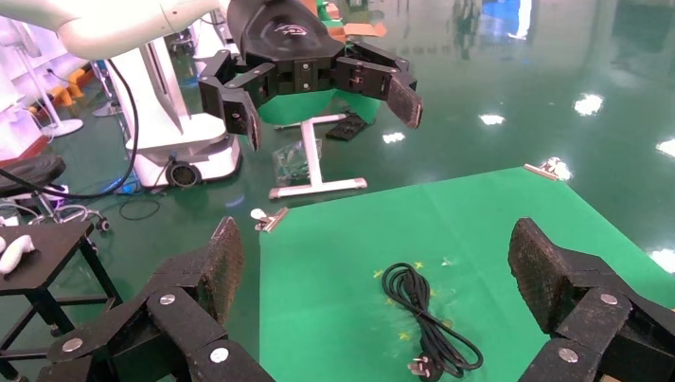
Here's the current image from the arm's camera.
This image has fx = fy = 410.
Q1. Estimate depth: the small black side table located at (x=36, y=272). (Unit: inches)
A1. 43.8 in.

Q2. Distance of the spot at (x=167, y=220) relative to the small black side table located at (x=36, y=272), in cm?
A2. 106.0 cm.

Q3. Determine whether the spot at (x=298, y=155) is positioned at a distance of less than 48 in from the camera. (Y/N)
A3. N.

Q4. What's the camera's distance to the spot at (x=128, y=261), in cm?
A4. 190.1 cm.

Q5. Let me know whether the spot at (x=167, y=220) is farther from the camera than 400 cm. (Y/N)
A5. N.

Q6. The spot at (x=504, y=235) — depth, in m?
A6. 0.697 m.

